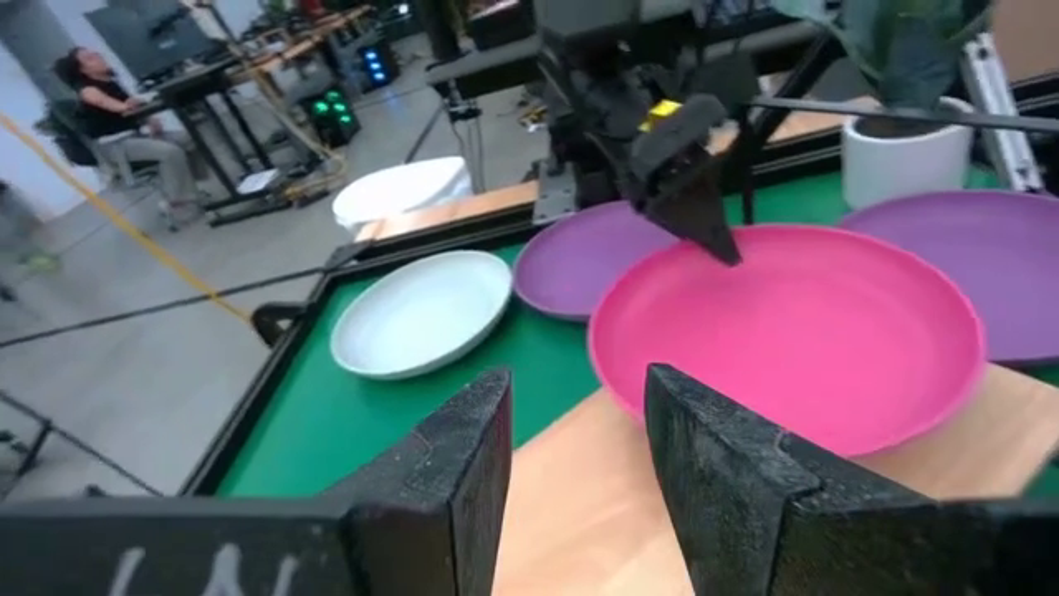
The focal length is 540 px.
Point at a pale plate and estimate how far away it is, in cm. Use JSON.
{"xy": [417, 322], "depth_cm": 57.5}
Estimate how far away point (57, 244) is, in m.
4.665
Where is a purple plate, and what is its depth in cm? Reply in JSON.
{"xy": [583, 254], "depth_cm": 57.0}
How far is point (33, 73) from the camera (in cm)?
469.7
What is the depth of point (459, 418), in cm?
8.0
